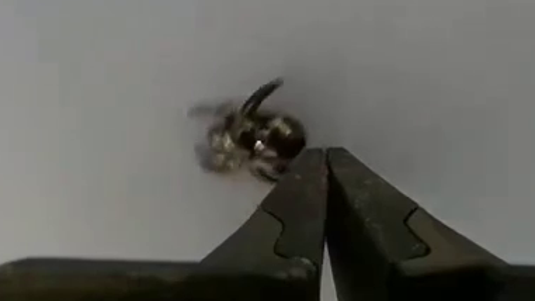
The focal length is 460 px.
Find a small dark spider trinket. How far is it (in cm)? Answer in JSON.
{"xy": [256, 137], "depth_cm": 11.0}
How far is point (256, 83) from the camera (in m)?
0.111
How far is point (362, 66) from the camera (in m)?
0.106
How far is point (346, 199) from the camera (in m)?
0.079
